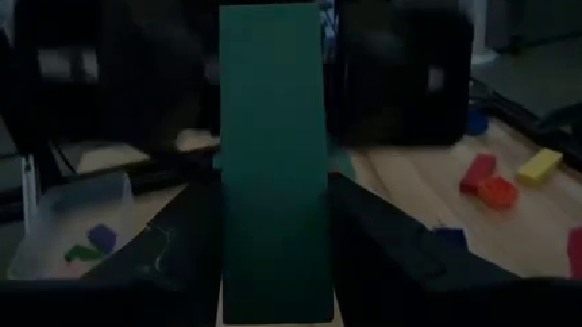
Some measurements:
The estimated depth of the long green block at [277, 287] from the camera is 9.3 cm.
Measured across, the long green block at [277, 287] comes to 2.3 cm.
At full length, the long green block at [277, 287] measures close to 7.0 cm.
